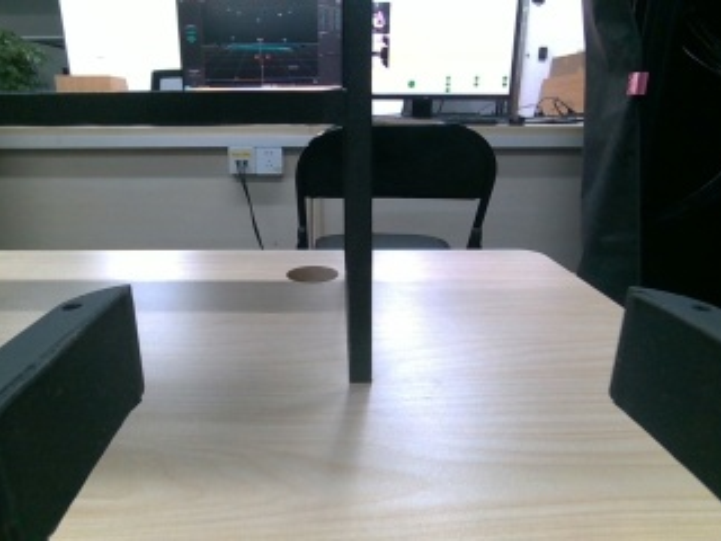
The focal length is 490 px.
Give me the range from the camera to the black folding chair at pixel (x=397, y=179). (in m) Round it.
1.1 metres
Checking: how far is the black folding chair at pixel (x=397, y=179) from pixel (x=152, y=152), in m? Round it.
0.9 metres
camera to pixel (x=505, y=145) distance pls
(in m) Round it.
1.5 metres
